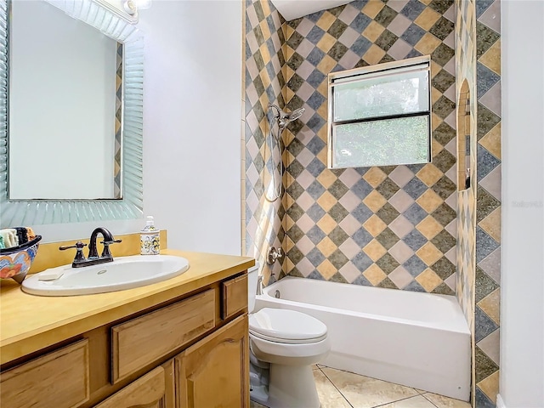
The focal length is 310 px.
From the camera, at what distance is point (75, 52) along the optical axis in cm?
121

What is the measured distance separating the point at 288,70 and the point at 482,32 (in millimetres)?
1707

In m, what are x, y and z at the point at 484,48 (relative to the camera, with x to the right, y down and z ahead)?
(1.07, -0.79, 1.59)

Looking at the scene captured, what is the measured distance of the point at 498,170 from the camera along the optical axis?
62.2 inches

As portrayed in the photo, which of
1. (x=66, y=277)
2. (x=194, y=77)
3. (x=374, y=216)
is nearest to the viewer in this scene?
(x=66, y=277)

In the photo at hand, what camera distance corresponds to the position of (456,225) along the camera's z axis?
2363 mm

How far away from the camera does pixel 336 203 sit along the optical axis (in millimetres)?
2752

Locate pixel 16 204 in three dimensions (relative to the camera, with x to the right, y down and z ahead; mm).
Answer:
(-821, 1, 1012)

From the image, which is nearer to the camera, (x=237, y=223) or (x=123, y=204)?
(x=123, y=204)

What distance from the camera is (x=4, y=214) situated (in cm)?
98

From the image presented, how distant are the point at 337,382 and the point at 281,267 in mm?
1158

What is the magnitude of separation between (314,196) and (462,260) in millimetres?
1246

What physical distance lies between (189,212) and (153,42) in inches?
34.1

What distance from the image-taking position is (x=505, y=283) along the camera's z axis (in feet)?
5.02

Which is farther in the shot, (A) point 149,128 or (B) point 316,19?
(B) point 316,19

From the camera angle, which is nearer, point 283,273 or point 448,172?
point 448,172

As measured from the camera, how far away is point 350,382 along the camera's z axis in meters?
1.96

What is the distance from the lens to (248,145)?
2.36 meters

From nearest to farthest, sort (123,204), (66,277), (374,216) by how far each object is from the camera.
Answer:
(66,277) < (123,204) < (374,216)

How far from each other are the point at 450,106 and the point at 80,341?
8.73 ft

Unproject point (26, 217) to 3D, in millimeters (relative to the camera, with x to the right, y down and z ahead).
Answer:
(-807, 43, 1036)

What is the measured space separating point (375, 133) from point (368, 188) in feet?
1.65

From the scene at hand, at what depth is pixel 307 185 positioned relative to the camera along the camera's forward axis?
9.45 ft
